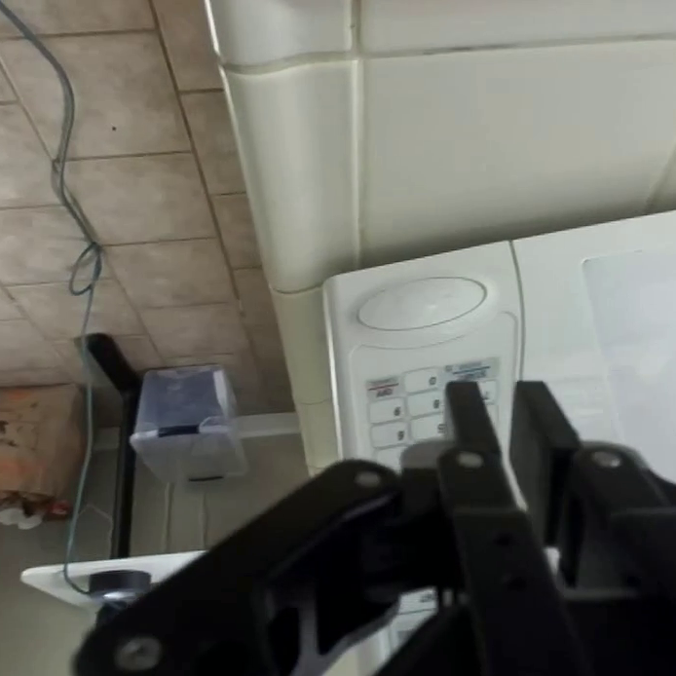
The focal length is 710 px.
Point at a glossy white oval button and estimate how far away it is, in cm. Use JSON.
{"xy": [424, 303], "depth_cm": 35.0}
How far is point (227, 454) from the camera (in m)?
2.503
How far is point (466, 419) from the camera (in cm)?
14.7
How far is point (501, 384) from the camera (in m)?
0.326
